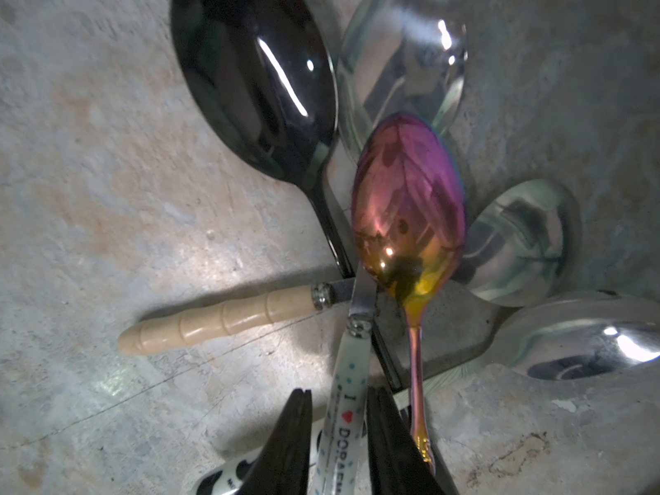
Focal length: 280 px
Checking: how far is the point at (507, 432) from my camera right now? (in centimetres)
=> Roughly 12.5 centimetres.
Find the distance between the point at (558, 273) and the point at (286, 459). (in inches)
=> Close to 4.3 inches.
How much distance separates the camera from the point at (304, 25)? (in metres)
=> Roughly 0.075 metres.
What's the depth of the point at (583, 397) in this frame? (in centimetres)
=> Approximately 12.0 centimetres.
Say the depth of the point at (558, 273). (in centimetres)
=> Somewhere near 10.3 centimetres.
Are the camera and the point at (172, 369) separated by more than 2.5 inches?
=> yes
